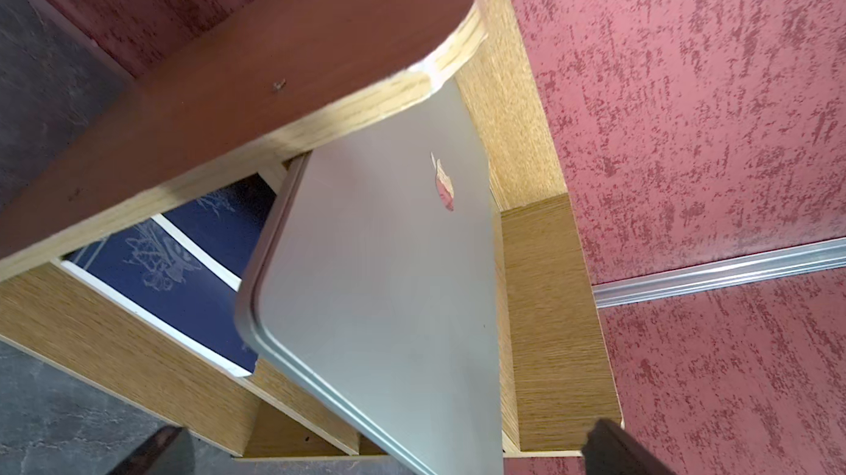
Compared with the fingertips, the laptop lid at [376, 322] sits off to the side by 4mm left.
Along the gripper's pointing direction, the laptop lid at [376, 322] lies ahead of the fingertips by 55mm.
